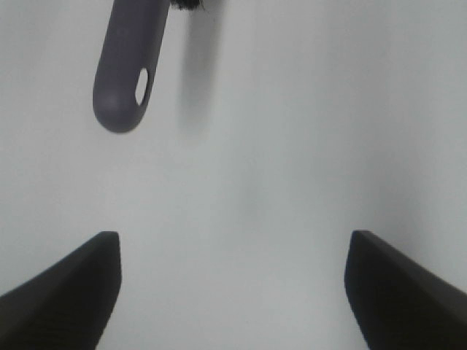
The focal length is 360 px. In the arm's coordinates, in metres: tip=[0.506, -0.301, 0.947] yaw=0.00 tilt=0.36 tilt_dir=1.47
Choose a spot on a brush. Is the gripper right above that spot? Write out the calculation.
Brush: at (128, 60)
Spot straight below the gripper: (219, 194)
Error right in the picture: about -0.055 m
Error up in the picture: about 0.090 m
Picture right, in the arm's axes = (cos(yaw), sin(yaw)) = (cos(0.00), sin(0.00)) = (1.000, 0.000)
Picture up, in the arm's axes = (-sin(yaw), cos(yaw)) = (0.000, 1.000)
Move = error right * picture right + error up * picture up = -0.055 * (1.000, 0.000) + 0.090 * (0.000, 1.000) = (-0.055, 0.090) m
New position = tip + move = (0.506, -0.301) + (-0.055, 0.090) = (0.451, -0.211) m
Distance to move = sqrt((-0.055)^2 + 0.090^2) = 0.105 m
Lined up (within 0.02 m)? 0.105 >= 0.02, so no
